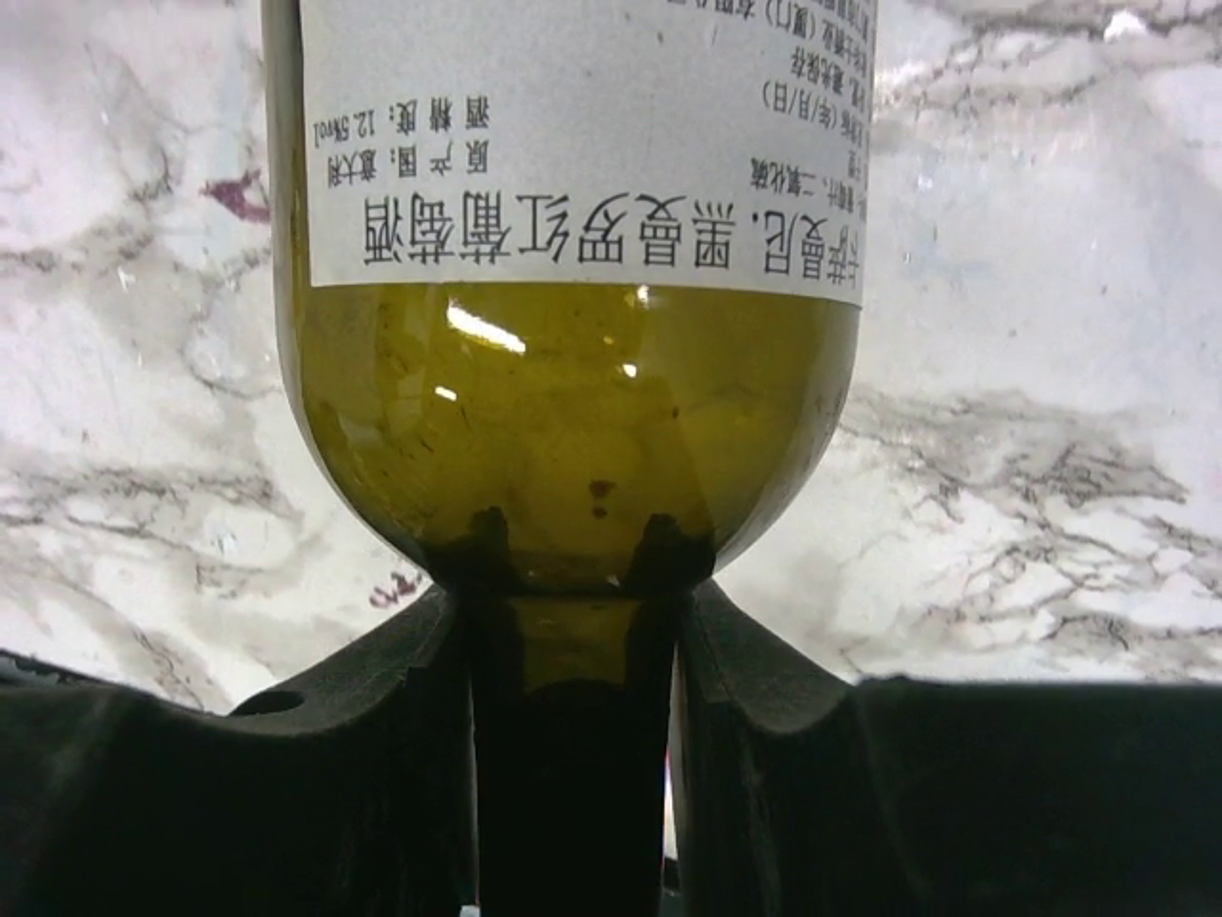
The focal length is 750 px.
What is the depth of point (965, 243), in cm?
19.7
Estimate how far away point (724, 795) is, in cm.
7.0
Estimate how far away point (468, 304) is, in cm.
8.6
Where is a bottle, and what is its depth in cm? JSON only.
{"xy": [569, 220], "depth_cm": 8.4}
